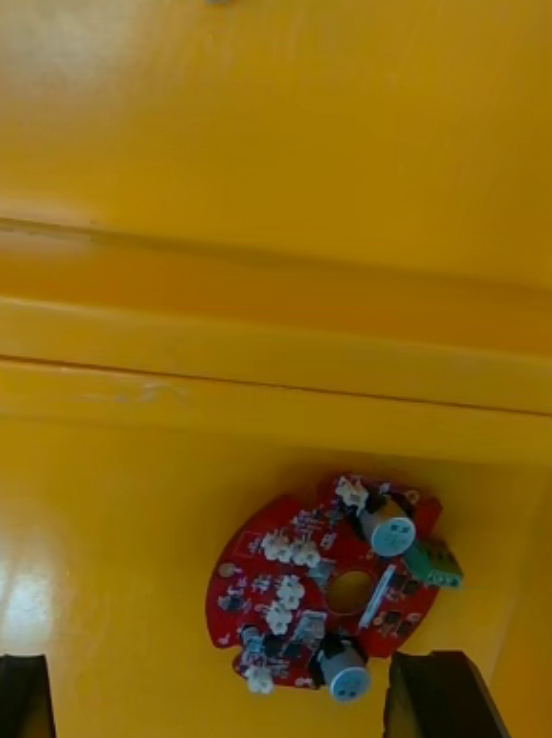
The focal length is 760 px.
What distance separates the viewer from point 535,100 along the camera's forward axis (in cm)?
23.7

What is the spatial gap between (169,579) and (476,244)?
0.160 metres

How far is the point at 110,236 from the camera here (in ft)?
0.753

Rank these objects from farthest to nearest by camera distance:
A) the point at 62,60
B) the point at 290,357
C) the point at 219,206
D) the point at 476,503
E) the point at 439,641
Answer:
the point at 439,641 > the point at 476,503 > the point at 219,206 > the point at 62,60 > the point at 290,357

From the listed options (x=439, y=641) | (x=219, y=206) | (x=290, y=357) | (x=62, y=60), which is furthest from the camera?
(x=439, y=641)

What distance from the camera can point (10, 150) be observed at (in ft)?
0.713

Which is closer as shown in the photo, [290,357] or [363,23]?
[290,357]

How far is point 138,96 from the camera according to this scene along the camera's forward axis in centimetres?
21.8

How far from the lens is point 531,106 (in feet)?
0.778

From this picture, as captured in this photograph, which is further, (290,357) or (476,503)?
(476,503)

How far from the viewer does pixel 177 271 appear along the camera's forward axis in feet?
0.702

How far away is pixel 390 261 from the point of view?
248 mm

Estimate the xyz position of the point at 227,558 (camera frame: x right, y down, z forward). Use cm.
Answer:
(-1.7, 6.5, 26.2)

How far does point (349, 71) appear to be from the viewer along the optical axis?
225 millimetres

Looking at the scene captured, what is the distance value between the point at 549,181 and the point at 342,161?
0.227 feet

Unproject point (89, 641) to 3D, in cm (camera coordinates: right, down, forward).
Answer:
(-7.0, 10.1, 28.2)

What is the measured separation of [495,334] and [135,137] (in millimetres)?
119

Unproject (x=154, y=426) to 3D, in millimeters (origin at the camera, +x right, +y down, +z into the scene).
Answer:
(-31, 14, 188)

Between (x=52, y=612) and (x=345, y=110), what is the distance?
203 millimetres

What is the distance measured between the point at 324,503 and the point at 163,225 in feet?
0.358

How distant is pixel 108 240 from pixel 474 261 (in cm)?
12.0

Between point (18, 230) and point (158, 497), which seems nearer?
point (18, 230)

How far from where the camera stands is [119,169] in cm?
22.5
